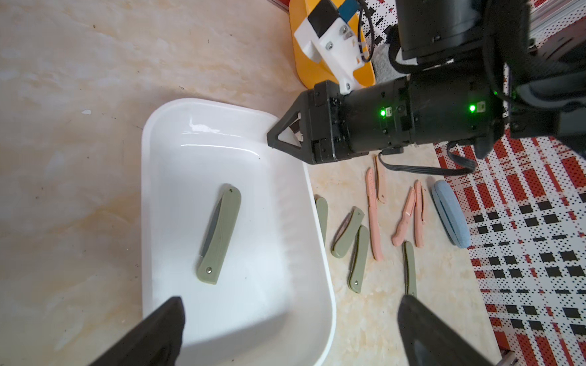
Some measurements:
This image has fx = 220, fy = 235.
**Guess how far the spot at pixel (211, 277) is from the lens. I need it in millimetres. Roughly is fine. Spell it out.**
two hundred thirty millimetres

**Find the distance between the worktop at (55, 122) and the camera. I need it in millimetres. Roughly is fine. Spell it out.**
one hundred ninety-five millimetres

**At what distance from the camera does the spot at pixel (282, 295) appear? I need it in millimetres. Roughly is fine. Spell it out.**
two hundred sixty-eight millimetres

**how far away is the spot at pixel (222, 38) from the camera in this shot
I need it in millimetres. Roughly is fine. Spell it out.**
three hundred forty millimetres

